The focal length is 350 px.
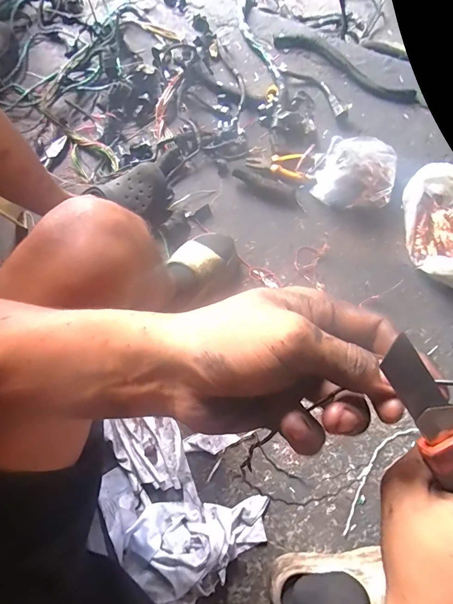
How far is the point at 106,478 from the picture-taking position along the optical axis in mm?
669

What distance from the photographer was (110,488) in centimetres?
66.2

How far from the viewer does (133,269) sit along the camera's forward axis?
280 millimetres

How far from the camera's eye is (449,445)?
0.520ft

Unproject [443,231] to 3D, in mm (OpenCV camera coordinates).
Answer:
(444, -145, 713)

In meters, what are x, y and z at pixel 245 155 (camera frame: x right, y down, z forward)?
(0.046, -0.351, 0.832)

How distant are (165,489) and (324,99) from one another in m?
0.95

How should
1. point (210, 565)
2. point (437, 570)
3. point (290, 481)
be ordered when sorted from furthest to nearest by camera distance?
1. point (290, 481)
2. point (210, 565)
3. point (437, 570)

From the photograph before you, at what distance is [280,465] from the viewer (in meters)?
0.67

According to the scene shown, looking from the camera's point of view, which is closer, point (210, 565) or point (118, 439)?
point (210, 565)

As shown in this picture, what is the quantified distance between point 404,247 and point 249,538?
0.66 m

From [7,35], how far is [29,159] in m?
0.65

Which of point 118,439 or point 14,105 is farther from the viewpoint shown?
point 14,105

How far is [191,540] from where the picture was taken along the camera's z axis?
619mm

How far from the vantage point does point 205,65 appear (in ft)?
2.90

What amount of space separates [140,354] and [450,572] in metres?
0.17

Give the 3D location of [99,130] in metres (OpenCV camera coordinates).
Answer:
(-0.310, -0.418, 0.848)

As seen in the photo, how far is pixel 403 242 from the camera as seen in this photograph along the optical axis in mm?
759

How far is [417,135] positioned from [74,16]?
93.9 centimetres

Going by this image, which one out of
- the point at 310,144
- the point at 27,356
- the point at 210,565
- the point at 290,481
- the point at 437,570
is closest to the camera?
the point at 437,570

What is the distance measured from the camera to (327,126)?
2.780ft

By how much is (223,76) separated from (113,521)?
40.51 inches

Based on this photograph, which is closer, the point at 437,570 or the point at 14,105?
the point at 437,570
